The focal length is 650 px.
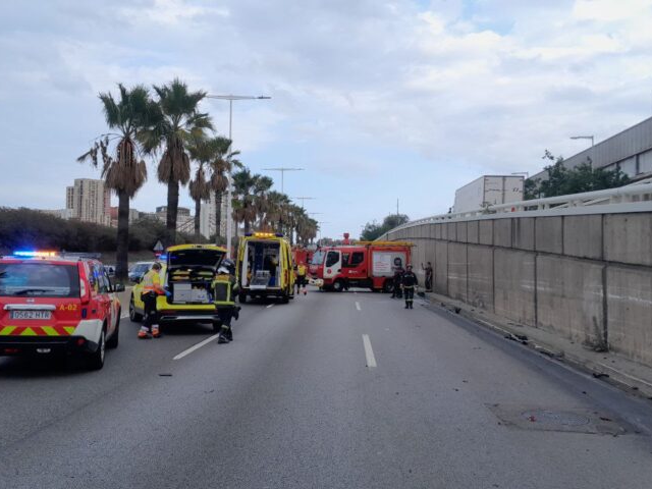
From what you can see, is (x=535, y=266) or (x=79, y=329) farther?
(x=535, y=266)

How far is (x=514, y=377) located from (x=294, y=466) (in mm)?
5503

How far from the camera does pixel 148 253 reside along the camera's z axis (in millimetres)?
75497

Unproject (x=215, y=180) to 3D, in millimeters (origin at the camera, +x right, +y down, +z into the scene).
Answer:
(-7083, -4079, 41728)

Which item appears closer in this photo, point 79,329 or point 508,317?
point 79,329

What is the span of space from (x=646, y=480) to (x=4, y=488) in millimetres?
5099

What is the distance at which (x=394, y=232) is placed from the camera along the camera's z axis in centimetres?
5624

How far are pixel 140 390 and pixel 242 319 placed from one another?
10519mm

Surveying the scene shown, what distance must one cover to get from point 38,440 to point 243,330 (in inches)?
388

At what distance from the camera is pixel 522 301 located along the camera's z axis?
1686 centimetres

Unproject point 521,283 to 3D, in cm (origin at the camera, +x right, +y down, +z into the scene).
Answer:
(506, 102, 1692)

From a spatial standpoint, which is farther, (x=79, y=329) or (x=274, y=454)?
(x=79, y=329)

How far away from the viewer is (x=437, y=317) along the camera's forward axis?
20636mm

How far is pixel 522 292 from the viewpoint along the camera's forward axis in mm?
16829

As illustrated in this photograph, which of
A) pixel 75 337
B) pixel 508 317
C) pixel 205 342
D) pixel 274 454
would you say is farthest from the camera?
pixel 508 317

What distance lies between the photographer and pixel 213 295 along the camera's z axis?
14.6 metres

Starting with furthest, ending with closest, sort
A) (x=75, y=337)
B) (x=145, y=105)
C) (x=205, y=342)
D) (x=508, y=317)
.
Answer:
1. (x=145, y=105)
2. (x=508, y=317)
3. (x=205, y=342)
4. (x=75, y=337)

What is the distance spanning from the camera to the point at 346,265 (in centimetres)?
3616

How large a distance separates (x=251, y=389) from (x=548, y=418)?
3753 mm

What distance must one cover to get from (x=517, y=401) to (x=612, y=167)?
42839 millimetres

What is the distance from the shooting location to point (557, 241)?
14008 millimetres

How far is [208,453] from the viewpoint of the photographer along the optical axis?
19.1 feet

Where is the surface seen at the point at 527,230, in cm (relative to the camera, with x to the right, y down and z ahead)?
(504, -34, 1634)
